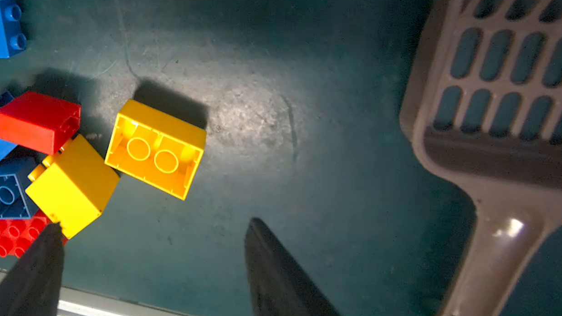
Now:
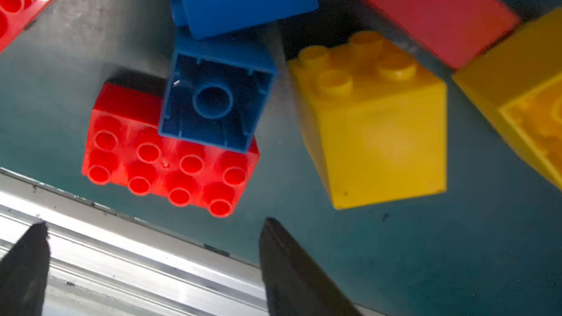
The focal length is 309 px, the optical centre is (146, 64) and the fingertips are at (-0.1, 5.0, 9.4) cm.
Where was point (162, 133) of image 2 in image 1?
out of view
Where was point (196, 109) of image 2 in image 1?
[2, 201]
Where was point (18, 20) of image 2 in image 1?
out of view
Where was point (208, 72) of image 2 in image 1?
out of view
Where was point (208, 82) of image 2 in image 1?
out of view
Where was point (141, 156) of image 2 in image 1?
out of view
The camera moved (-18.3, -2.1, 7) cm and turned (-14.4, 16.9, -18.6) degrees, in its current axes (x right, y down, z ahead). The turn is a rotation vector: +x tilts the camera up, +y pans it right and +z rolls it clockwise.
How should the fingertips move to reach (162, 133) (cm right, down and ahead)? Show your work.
Match in image 1: out of view, so can't triangulate
Depth by eye ≈ 10.6 cm
Right of the camera ≈ 0.6 cm
Down from the camera ≈ 2.2 cm
Offset = (right, down, depth) - fingertips = (0.6, 2.2, 10.6) - (-0.1, 5.0, 9.4) = (0.7, -2.8, 1.2) cm
Between the fingers? no
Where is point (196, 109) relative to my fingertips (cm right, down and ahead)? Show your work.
Match in image 1: (2, 201)
Lens distortion: small
Corrected for the turn = (2, 201) rotated by (14.4, -16.9, 18.6) degrees = (-147, 61)
Disparity in x = -147 - 196 = -343 px
Pixels from centre = -147 - 146 = -293 px
Depth = (focal length · move right - pixels from centre · move ahead) / disparity = (309 · (-18.3) - (-293) · 7) / (-343) = (-5654.7 - (-2051)) / (-343) = -3603.7 / (-343) = 10.5 cm
Right of the camera = (x - centre x) · depth / focal length = (196 - 146) · 10.5 / 309 = 1.7 cm
Down from the camera = (y - centre y) · depth / focal length = (109 - 64) · 10.5 / 309 = 1.5 cm
Offset = (right, down, depth) - fingertips = (1.7, 1.5, 10.5) - (-0.1, 5.0, 9.4) = (1.8, -3.5, 1.1) cm
Between the fingers? no
